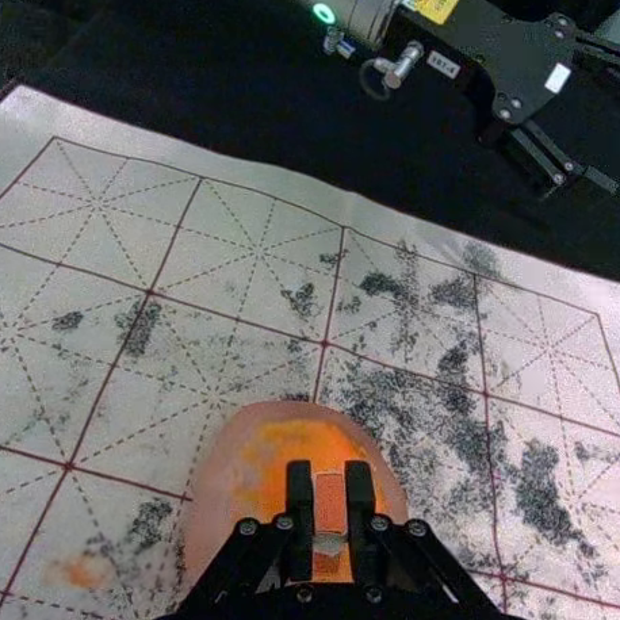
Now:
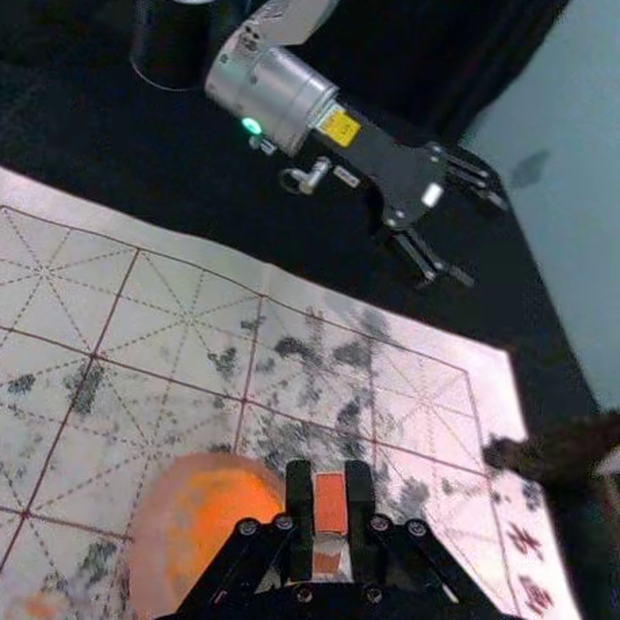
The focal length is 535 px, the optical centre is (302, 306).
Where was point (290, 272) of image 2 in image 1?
[376, 202]
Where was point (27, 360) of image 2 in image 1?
[75, 296]
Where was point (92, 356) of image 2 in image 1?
[148, 293]
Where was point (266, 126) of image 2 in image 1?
[340, 11]
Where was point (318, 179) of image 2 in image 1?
[408, 68]
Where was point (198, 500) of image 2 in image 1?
[268, 456]
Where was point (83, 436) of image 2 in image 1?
[135, 380]
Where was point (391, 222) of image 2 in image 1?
[504, 114]
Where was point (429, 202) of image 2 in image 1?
[554, 88]
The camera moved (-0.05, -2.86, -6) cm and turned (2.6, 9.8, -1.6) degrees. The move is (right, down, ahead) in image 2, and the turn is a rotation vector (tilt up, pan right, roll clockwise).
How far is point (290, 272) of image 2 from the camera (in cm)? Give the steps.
Same point in image 1: (376, 202)
Lens distortion: small
Corrected for the turn = (376, 202) rotated by (-2.6, -9.8, 1.6) degrees = (286, 229)
Disparity in y = 229 − 272 = -43 px
Pixels from centre = 229 − 306 = -77 px
Depth = (focal length × move down − pixels from centre × move ahead) ÷ disparity = (535 × (-2.86) − (-77) × (-6)) ÷ (-43) = (-1530.1 − 462) ÷ (-43) = -1992.1 ÷ (-43) = 46.3 cm
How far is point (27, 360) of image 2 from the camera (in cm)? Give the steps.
Same point in image 1: (75, 296)
Lens distortion: small
Corrected for the turn = (75, 296) rotated by (-2.6, -9.8, 1.6) degrees = (-43, 312)
Disparity in x = -43 − 27 = -70 px
Pixels from centre = -43 − 302 = -345 px
Depth = (focal length × move right − pixels from centre × move ahead) ÷ disparity = (535 × (-0.05) − (-345) × (-6)) ÷ (-70) = (-26.75 − 2070) ÷ (-70) = -2096.75 ÷ (-70) = 30.0 cm
